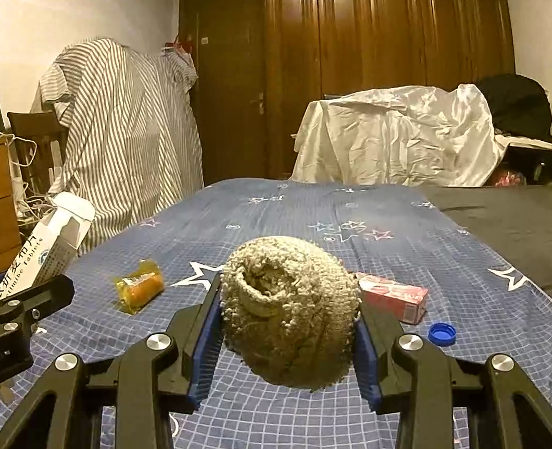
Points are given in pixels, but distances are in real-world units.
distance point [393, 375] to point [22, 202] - 149 cm
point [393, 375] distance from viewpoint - 7 cm
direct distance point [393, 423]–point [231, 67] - 286 cm
